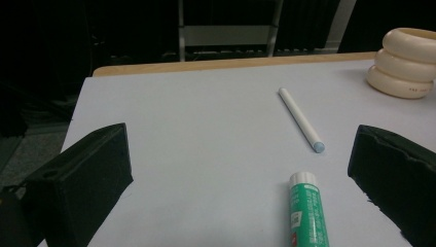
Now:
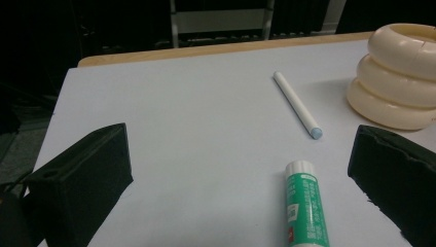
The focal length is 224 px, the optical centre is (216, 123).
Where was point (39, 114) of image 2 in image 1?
[46, 119]
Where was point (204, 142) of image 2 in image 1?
[212, 151]
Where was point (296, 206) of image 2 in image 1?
[299, 213]
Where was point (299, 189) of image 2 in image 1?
[303, 198]
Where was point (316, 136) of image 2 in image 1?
[318, 150]
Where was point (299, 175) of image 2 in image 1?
[303, 185]
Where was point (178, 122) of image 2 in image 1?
[188, 132]
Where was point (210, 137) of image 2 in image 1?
[218, 147]
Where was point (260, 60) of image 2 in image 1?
[266, 75]
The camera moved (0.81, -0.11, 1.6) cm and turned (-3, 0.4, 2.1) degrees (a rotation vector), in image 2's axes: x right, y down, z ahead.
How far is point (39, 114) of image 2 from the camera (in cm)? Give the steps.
In image 1: (46, 119)
Lens distortion: small
Corrected for the turn = (46, 119) rotated by (3, -0.4, -2.1) degrees = (43, 114)
Parallax in x = 43 - 39 = 4 px, too small to triangulate
Estimated depth ~ 124.8 cm
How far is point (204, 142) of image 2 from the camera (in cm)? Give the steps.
In image 1: (212, 151)
Lens distortion: small
Corrected for the turn = (212, 151) rotated by (3, -0.4, -2.1) degrees = (211, 139)
Parallax in x = 211 - 204 = 7 px, too small to triangulate
Estimated depth ~ 23.5 cm
